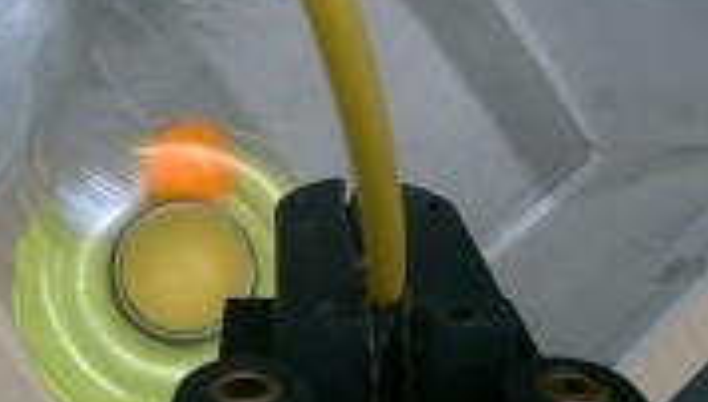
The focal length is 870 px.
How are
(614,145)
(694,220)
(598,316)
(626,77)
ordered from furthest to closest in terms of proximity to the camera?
(614,145)
(626,77)
(694,220)
(598,316)

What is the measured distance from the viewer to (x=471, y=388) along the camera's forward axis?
82mm

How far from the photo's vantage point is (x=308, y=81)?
50.9 centimetres

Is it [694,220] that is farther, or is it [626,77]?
[626,77]

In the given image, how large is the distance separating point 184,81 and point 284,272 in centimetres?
41.1

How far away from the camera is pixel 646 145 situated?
526mm

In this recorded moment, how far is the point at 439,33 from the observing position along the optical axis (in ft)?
1.768

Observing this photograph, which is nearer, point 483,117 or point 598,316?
point 598,316

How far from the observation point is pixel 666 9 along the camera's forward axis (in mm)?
463

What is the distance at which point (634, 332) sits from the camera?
0.355 metres

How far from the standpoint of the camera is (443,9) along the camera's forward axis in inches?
21.28

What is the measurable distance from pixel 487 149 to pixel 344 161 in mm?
94

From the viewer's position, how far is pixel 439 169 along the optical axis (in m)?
0.533

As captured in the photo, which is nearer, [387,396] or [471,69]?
[387,396]

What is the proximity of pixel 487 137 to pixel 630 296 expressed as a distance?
184 mm

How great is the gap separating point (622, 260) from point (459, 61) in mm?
177

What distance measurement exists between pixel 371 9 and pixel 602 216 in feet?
0.592

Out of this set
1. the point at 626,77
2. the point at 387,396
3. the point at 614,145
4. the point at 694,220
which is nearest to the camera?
the point at 387,396

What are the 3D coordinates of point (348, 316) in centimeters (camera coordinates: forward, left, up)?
(8.3, 0.1, -1.1)

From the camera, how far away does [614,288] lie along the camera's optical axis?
0.401m

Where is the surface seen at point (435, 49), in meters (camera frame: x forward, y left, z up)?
(0.537, -0.049, 0.093)

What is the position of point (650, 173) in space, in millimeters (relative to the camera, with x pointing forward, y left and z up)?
(496, -164, 16)

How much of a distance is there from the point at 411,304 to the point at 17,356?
0.414 metres
